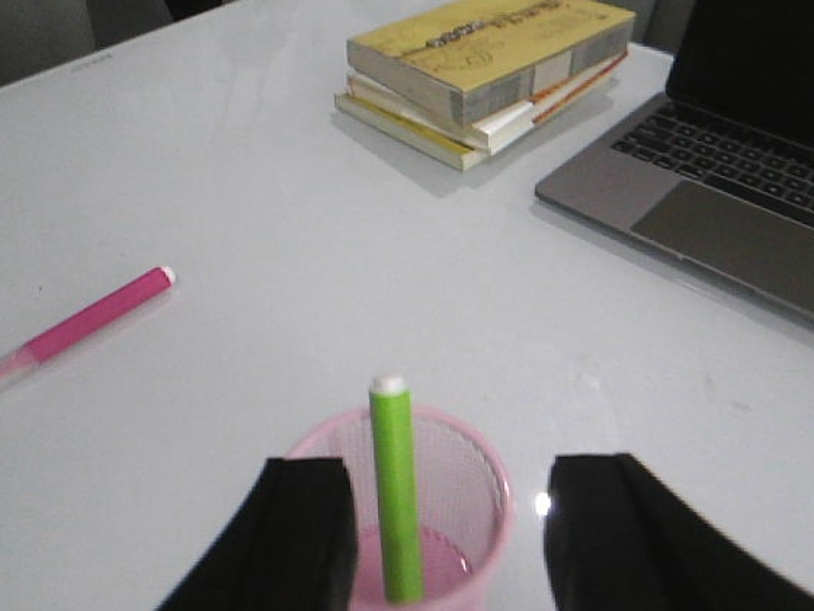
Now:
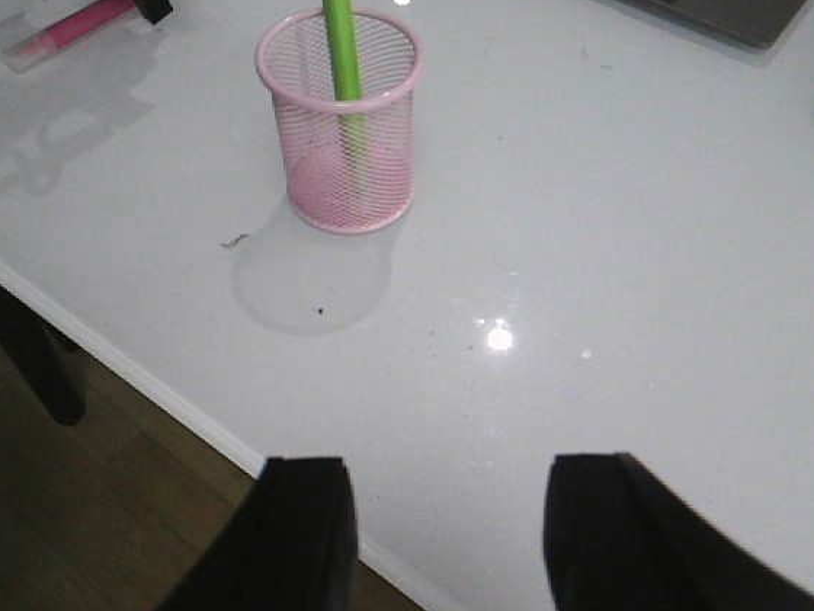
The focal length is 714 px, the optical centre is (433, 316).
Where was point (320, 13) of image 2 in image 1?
[366, 418]
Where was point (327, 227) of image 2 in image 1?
out of view
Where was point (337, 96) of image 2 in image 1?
[385, 528]
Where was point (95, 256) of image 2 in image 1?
out of view
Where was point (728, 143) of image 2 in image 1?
out of view
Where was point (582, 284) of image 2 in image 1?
out of view
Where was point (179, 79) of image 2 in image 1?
[183, 416]
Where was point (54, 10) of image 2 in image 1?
[47, 307]
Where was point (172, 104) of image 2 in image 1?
[168, 457]
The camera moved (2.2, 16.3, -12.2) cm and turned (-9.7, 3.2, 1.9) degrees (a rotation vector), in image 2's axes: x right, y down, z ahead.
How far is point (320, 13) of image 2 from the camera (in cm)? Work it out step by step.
Match in image 1: (366, 418)
Lens distortion: small
Without the rotation = (366, 418) rotated by (9.7, -3.2, -1.9) degrees = (328, 300)
Parallax in y = 300 - 13 = 287 px
Pixels from centre = 300 - 316 = -16 px
Depth = (focal length * move down - pixels from centre * move ahead) / parallax = (714 * 16.3 - (-16) * (-12.2)) / 287 = (11638.2 - 195.2) / 287 = 11443 / 287 = 39.9 cm
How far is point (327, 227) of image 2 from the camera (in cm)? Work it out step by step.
Match in image 1: out of view, so can't triangulate
Depth by eye ~ 43.8 cm
